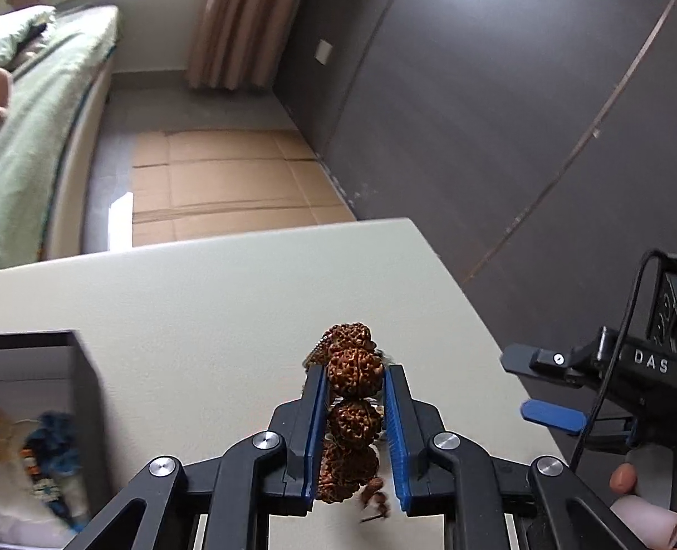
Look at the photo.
Distance from the surface at <475, 453> to the surface at <494, 349>?
Straight line: 10.3 inches.
From the camera, how far is the surface at <475, 453>?
It's 2.7 inches away.
How far is the surface at <521, 261> from the surface at <480, 410>?
The distance is about 18.4 inches.
For this image, determine the depth of the surface at <318, 4>.
Depth: 43.7 inches.
Which is the far one, the surface at <480, 410> or the surface at <521, 261>?
I'd go with the surface at <521, 261>.
Estimate the distance between the camera and the surface at <494, 349>.
11.9 inches or so.
Now find how far the surface at <260, 13> is from the surface at <411, 82>.
34.5 inches or so.
